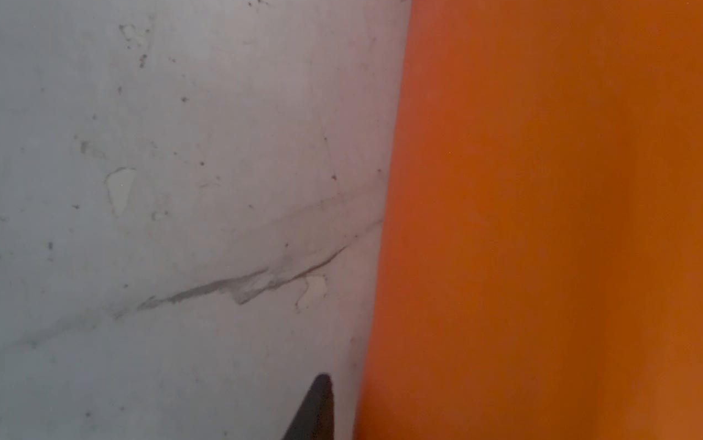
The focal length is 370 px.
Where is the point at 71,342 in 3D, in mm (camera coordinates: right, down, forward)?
(-70, 28, 103)

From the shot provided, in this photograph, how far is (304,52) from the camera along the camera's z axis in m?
0.103

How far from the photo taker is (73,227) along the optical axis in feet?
0.330

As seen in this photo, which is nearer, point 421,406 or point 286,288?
point 421,406

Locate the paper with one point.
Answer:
(637, 203)

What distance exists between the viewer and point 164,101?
10.1cm

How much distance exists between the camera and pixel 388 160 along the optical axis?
0.353 ft

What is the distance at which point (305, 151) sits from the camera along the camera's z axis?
0.345 feet

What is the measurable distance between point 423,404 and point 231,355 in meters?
0.053

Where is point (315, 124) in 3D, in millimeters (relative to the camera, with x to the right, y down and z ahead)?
(-10, -26, 105)

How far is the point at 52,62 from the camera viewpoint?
98mm

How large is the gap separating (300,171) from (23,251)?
69mm

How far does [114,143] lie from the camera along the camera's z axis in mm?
100

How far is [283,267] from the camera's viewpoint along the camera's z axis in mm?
107

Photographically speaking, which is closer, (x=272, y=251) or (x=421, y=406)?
(x=421, y=406)

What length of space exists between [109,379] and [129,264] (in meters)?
0.028
